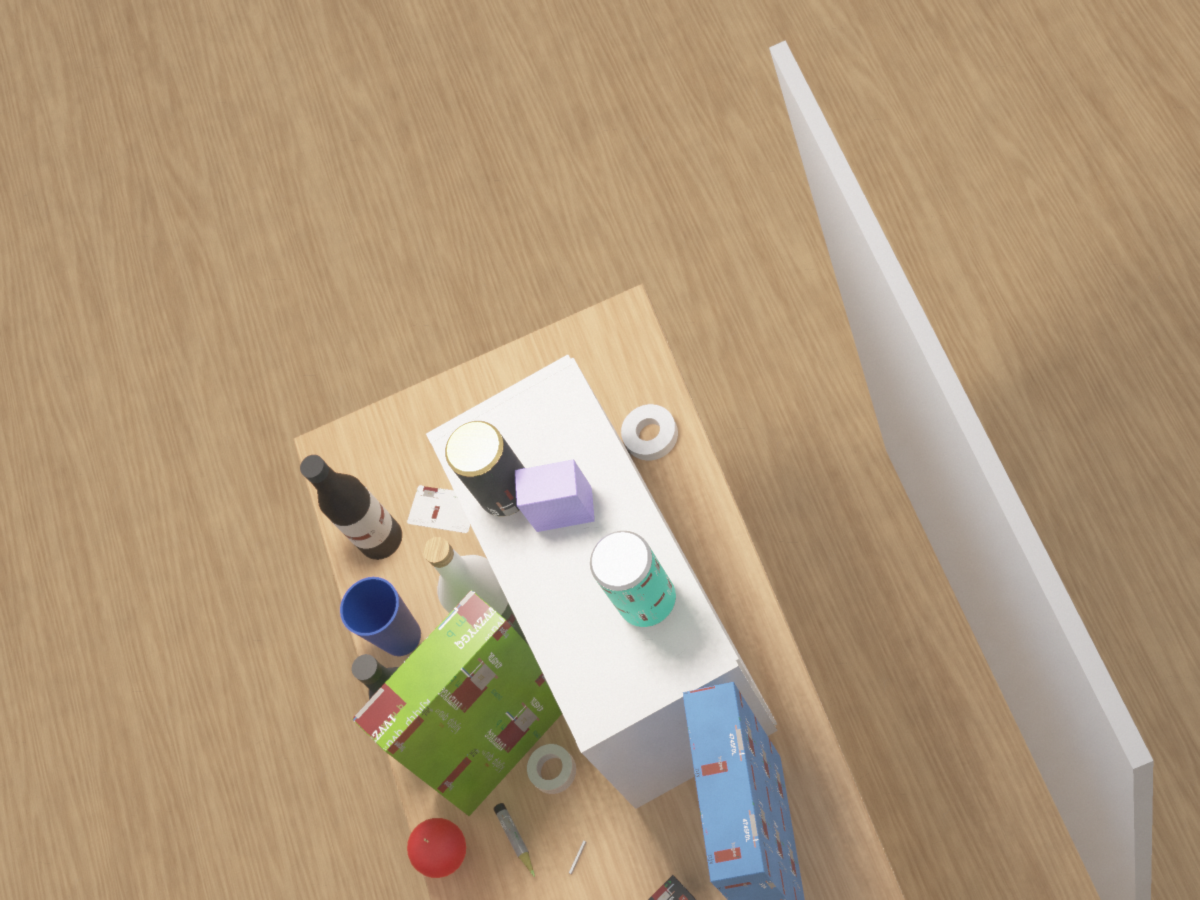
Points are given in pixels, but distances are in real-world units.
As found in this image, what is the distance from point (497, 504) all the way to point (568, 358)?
0.208 metres

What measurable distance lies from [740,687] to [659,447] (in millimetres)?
428

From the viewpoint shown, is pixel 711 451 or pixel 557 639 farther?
pixel 711 451

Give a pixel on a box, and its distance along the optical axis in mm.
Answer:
[554, 495], 2045 mm

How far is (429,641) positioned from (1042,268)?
1627 millimetres

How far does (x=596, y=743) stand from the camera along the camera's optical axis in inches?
78.63

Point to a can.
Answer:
(633, 578)

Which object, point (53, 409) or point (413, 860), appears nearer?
point (413, 860)

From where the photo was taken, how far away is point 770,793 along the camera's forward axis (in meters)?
2.031

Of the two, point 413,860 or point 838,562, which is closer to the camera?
point 413,860

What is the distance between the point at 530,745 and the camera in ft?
7.442

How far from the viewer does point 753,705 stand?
210.7 cm

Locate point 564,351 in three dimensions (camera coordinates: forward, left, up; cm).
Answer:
(249.3, 4.7, 12.9)

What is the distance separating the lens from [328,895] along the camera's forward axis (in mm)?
3123

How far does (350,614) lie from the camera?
2307mm

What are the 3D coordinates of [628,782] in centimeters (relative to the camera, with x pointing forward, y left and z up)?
(213.1, -3.2, -37.3)

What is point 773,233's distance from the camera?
343.1 cm

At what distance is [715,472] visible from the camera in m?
2.364

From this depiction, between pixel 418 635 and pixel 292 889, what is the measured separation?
968 millimetres
